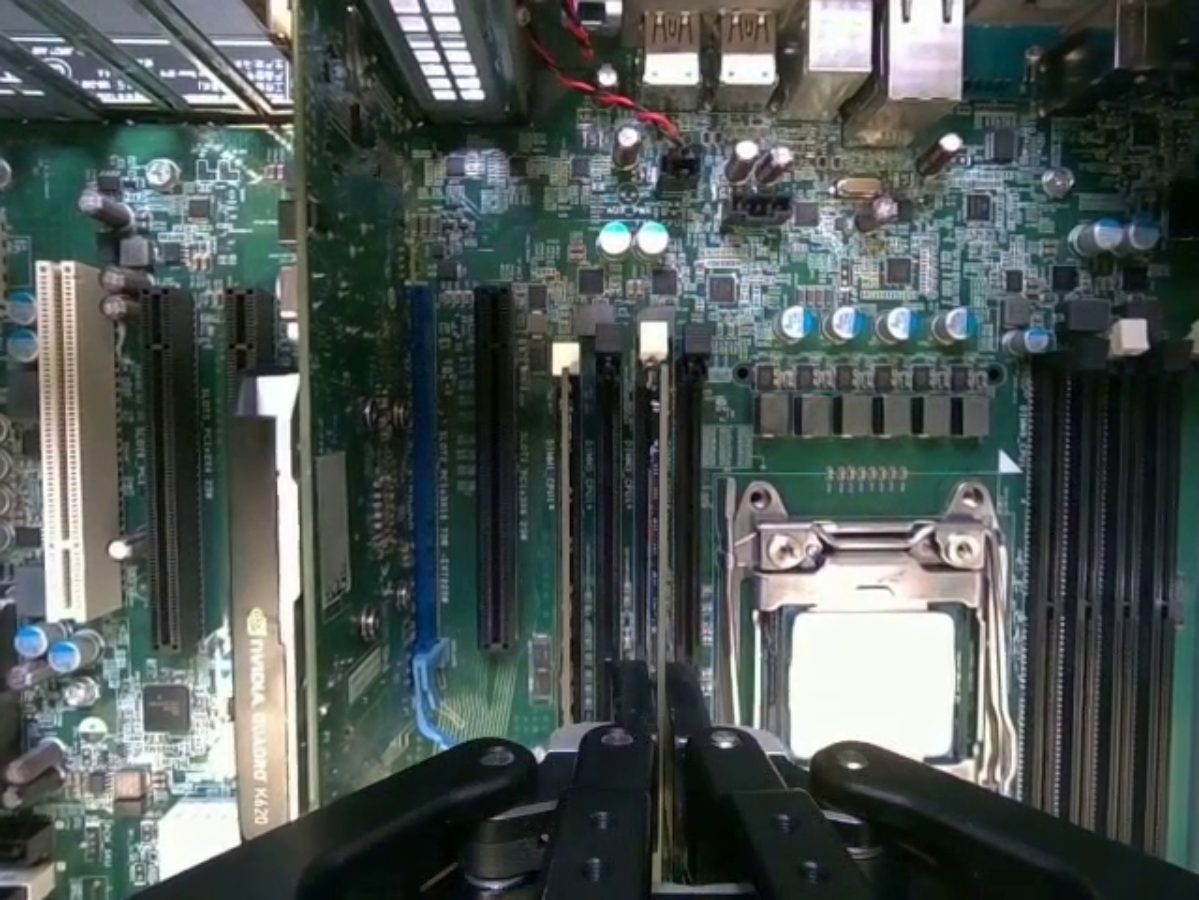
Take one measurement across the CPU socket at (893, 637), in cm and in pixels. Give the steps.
Physical span: about 6.7 cm
Edge pixels: (754, 637), (1006, 637)
Apparent span = 1006 - 754 = 252 px
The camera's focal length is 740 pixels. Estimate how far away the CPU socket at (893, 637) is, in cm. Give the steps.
Depth = focal length * physical span / apparent span = 740 * 6.7 / 252 = 19.7 cm
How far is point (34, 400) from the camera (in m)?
0.182
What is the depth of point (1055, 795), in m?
0.195
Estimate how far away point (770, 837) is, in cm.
8.1
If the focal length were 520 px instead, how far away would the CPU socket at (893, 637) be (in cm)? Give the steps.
Depth = focal length * physical span / apparent span = 520 * 6.7 / 252 = 13.8 cm
